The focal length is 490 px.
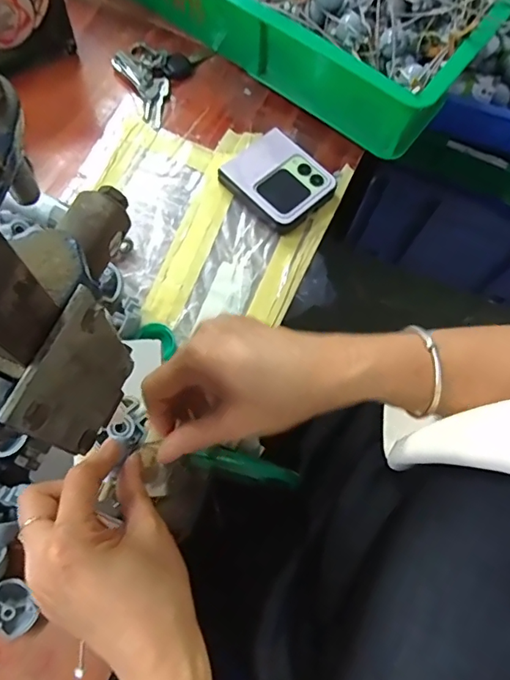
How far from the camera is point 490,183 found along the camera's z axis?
816 millimetres

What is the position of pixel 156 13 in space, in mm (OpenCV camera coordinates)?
(-110, -367, 546)

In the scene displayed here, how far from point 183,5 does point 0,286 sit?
50.8cm

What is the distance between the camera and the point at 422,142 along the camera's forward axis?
2.562 feet

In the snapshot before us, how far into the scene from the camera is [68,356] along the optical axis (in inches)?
6.92

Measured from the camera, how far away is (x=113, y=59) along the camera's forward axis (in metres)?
0.51

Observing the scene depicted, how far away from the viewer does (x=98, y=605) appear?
23.7 centimetres

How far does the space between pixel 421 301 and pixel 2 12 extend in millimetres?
1045

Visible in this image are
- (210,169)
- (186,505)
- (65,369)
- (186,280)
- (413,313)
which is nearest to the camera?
(65,369)

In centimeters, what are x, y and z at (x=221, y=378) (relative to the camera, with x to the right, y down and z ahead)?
(-1.9, 2.1, 26.8)

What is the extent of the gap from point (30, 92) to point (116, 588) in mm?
481

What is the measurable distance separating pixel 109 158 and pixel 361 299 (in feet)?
2.84

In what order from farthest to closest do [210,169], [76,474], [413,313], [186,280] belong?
[413,313] → [210,169] → [186,280] → [76,474]

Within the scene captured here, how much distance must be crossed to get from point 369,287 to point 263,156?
81.9 cm

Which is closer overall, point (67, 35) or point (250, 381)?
point (250, 381)

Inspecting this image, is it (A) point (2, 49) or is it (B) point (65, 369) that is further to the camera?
(A) point (2, 49)

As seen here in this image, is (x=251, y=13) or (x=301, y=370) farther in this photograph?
(x=251, y=13)

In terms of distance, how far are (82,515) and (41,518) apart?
0.03m

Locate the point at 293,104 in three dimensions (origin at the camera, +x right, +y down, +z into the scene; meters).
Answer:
(0.039, -0.242, 0.499)

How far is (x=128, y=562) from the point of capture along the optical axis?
0.24 m

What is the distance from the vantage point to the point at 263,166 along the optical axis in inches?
17.84

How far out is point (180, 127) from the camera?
1.618 ft

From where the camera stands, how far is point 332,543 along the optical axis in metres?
0.42
